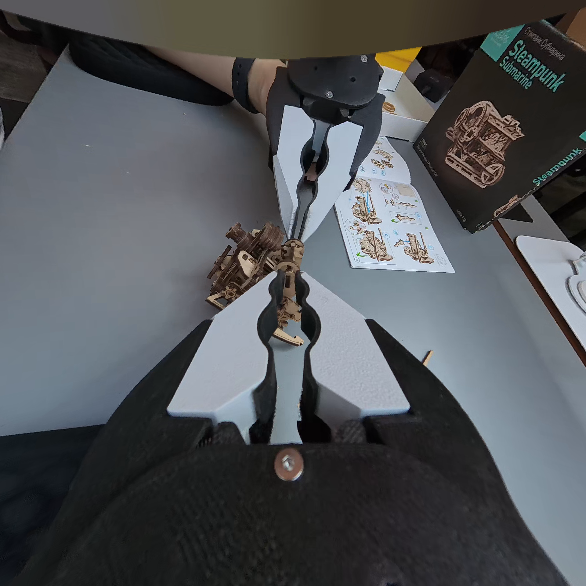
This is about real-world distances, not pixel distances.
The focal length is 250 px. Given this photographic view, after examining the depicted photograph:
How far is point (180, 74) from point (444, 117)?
14.55 inches

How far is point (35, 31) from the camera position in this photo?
81.4 centimetres

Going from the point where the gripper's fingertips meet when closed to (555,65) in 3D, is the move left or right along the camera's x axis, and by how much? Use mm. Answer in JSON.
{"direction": "right", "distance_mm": 268}

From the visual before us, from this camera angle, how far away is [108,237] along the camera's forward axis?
0.197 metres

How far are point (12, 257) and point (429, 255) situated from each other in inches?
15.07

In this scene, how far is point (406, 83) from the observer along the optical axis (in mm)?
495

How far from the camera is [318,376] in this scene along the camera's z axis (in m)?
0.073

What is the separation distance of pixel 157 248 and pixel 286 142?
133 millimetres

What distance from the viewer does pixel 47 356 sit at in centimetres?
14.9

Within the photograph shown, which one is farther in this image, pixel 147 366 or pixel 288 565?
pixel 147 366

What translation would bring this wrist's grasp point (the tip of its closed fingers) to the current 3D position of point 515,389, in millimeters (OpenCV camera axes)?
(217, 107, 85)

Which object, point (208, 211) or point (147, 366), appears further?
point (208, 211)

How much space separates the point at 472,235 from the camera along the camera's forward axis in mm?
347

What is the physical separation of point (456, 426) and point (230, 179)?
279 mm

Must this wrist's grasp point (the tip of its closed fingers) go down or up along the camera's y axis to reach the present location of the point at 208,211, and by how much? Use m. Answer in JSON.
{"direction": "up", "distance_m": 0.065}

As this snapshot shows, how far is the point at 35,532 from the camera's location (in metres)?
0.105

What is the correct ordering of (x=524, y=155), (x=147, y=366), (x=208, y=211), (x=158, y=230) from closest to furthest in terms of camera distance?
(x=147, y=366)
(x=158, y=230)
(x=208, y=211)
(x=524, y=155)

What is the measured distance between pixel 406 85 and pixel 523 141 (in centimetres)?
33.1

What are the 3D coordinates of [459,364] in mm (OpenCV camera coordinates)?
(159, 68, 234)

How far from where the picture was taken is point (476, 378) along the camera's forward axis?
23.2 centimetres

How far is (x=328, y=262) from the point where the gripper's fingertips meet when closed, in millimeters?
105

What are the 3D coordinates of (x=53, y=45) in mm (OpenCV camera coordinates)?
(-656, -678, 674)

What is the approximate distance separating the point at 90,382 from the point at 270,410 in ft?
0.369

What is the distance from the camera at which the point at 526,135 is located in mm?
276

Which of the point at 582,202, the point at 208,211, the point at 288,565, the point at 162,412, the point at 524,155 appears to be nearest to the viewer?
the point at 288,565

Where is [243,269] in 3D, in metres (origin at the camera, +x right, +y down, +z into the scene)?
(-0.031, -0.015, 0.153)

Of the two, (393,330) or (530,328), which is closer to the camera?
(393,330)
